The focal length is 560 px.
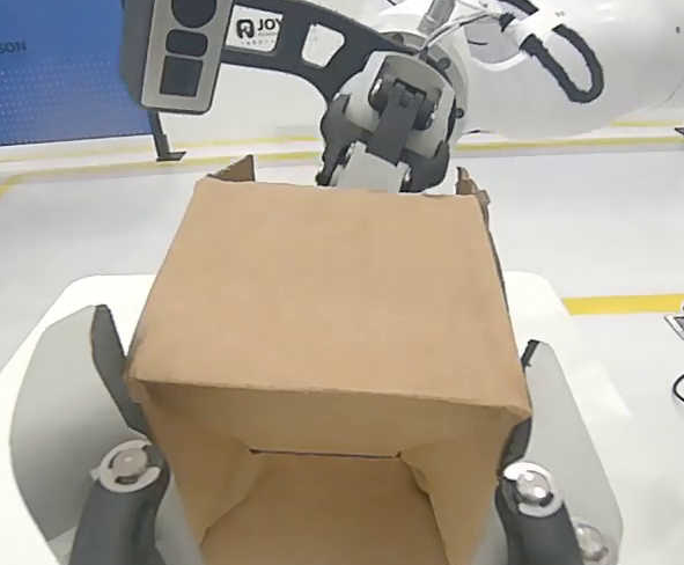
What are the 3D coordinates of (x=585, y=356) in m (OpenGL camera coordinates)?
(0.244, -0.073, -0.551)

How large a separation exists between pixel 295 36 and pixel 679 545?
1.314 feet

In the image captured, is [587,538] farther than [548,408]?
No

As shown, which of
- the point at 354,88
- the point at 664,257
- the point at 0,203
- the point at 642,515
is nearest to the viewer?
the point at 354,88

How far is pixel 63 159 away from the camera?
3182 millimetres

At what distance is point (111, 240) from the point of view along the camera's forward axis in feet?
7.429

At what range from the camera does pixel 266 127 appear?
10.182 ft

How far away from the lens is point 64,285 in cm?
196.2

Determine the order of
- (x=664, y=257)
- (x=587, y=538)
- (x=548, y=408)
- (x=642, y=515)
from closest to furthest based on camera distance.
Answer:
1. (x=587, y=538)
2. (x=548, y=408)
3. (x=642, y=515)
4. (x=664, y=257)

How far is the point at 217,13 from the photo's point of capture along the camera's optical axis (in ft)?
0.746

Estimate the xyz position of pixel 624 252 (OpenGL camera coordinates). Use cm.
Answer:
(100.8, 10.6, -199.2)

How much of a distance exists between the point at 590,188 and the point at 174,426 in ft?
8.834

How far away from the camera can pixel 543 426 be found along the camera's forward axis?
9.9 centimetres

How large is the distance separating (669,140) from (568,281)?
1645 millimetres

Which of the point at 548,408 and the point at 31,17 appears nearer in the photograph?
the point at 548,408

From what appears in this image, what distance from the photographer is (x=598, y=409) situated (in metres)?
0.481

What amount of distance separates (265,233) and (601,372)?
1.577 feet

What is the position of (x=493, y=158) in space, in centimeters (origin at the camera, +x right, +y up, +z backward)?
(76.9, 62.7, -290.1)

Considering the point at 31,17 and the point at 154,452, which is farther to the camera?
the point at 31,17

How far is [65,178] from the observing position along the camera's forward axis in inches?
116.27

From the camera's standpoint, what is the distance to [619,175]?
8.587 ft

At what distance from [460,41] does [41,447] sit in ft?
0.875

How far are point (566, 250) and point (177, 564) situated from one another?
213.6 cm
